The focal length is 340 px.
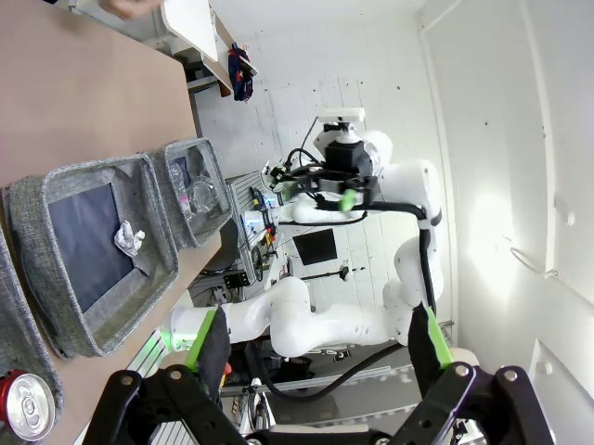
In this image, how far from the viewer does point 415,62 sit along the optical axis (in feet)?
9.961

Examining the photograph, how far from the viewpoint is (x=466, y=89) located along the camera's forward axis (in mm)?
2451

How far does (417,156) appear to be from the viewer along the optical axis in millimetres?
3276

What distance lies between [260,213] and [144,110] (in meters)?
1.400

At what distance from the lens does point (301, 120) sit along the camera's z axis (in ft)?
10.780

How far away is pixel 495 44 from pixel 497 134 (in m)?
0.695

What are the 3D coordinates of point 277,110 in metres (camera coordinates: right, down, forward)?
(-0.217, -1.189, 3.278)

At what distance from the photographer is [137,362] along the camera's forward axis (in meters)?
0.704

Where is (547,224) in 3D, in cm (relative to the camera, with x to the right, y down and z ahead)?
(158.8, -2.1, 175.4)

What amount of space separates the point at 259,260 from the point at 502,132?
1965 millimetres

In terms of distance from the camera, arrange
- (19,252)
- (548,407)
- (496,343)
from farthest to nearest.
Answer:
(496,343) > (548,407) > (19,252)

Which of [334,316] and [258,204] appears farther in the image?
[258,204]

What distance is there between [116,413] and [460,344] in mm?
4174

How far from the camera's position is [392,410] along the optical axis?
2.872 meters

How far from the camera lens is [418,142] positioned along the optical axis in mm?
3239

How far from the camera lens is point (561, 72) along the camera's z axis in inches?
50.82

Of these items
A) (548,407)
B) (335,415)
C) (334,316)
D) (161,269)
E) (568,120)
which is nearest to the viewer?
(161,269)

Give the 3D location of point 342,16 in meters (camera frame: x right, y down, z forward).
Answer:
(0.434, -2.113, 2.886)

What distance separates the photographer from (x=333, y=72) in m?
3.138

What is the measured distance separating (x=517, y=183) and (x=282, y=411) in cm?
308.7

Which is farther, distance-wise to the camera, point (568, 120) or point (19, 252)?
point (568, 120)

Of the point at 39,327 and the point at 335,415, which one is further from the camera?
the point at 335,415

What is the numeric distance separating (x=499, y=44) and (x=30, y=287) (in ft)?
8.544
